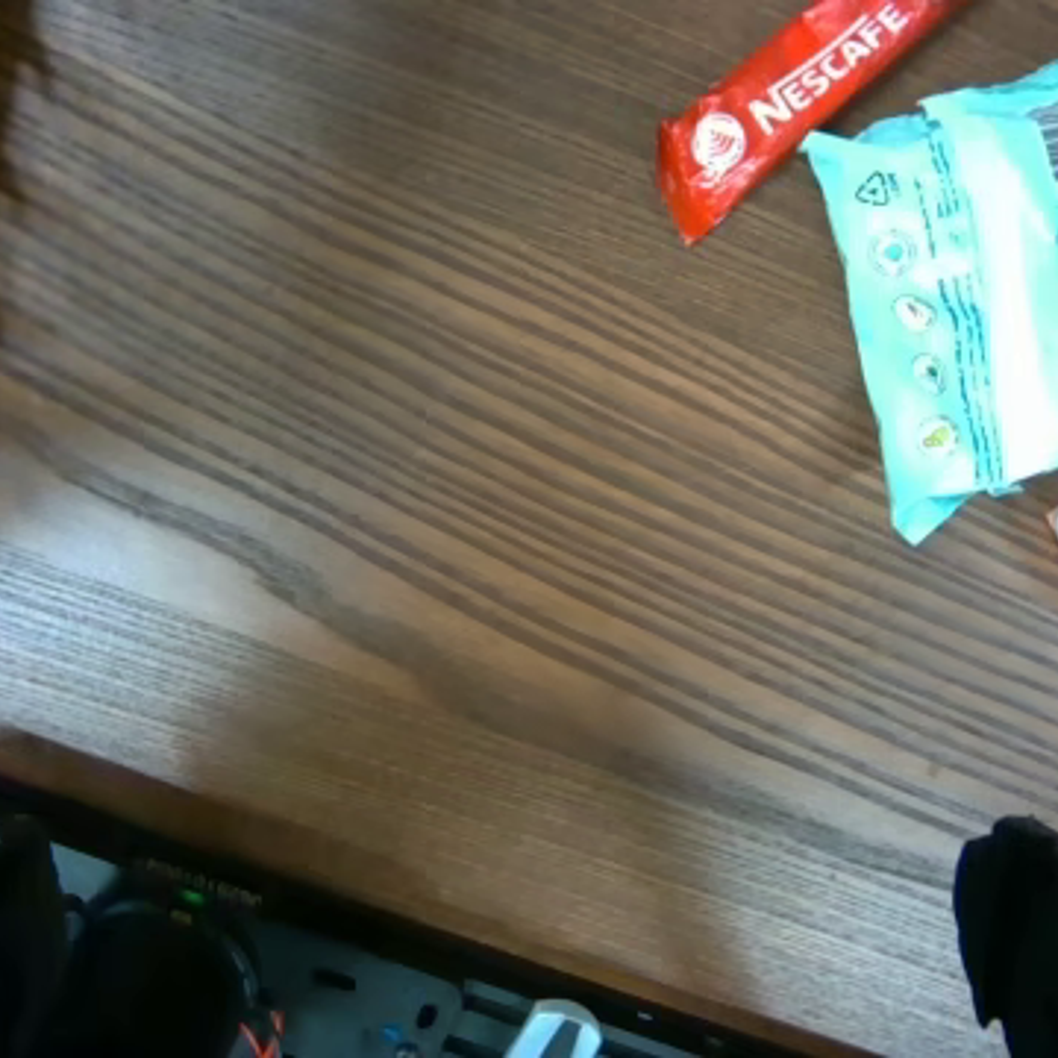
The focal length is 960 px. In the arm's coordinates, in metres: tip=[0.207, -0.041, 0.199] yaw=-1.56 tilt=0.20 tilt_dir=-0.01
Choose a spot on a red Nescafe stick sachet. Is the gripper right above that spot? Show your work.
Red Nescafe stick sachet: at (745, 127)
Going straight down, the gripper lands at: (517, 465)
Gap right in the image ≈ 0.063 m
Gap up in the image ≈ 0.098 m
Image right, in the arm's axes = (cos(yaw), sin(yaw)) = (cos(-1.56), sin(-1.56)) = (0.011, -1.000)
Image up, in the arm's axes = (-sin(yaw), cos(yaw)) = (1.000, 0.011)
Move = gap right * image right + gap up * image up = 0.063 * (0.011, -1.000) + 0.098 * (1.000, 0.011) = (0.099, -0.062) m
Target = tip + move = (0.207, -0.041) + (0.099, -0.062) = (0.306, -0.103) m
Distance to move = sqrt(0.099^2 + (-0.062)^2) = 0.117 m
Lined up (within 0.02 m)? 0.117 >= 0.02, so no
